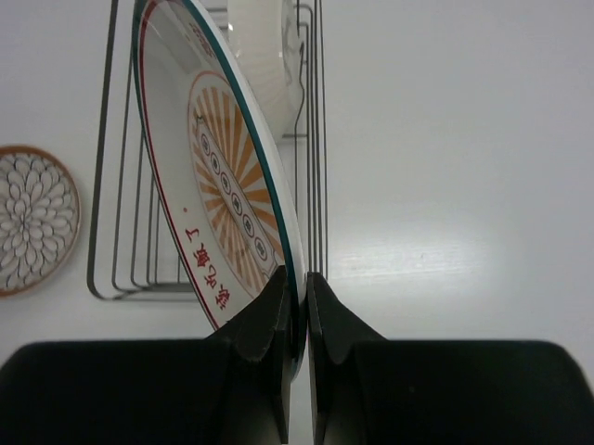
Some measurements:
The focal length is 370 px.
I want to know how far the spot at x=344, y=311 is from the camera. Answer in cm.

9.9 cm

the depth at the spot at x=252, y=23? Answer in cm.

31.0 cm

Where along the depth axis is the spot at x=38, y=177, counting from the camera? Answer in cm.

50.5 cm

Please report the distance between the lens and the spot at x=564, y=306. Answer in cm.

45.1 cm

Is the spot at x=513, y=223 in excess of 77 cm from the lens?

no

